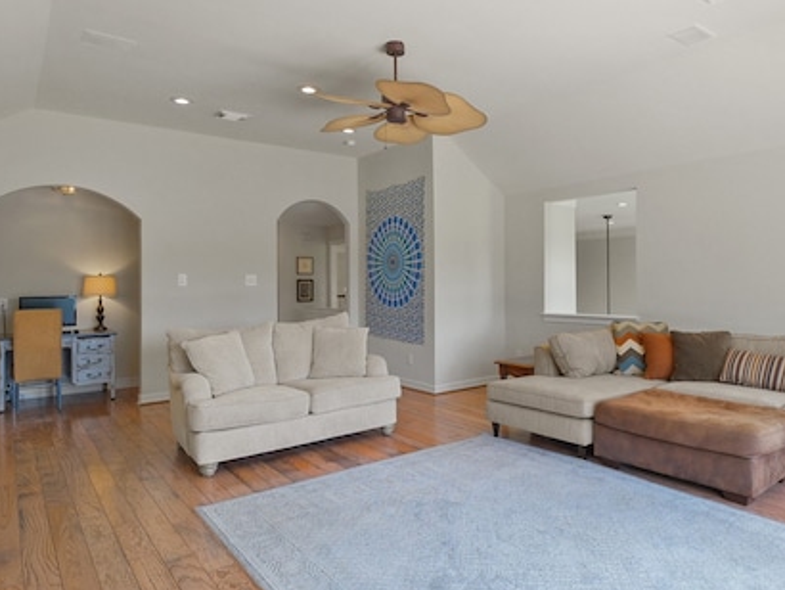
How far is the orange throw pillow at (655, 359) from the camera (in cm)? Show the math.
Endpoints: (656, 332), (660, 380)
Actual size ≈ 38.3 cm
Apparent size = √((660 - 656)² + (380 - 332)²) = 48 px
Focal length ≈ 570 px
Distance from the camera = focal length × actual size / apparent size = 570 × 38.3 / 48 = 454.8 cm
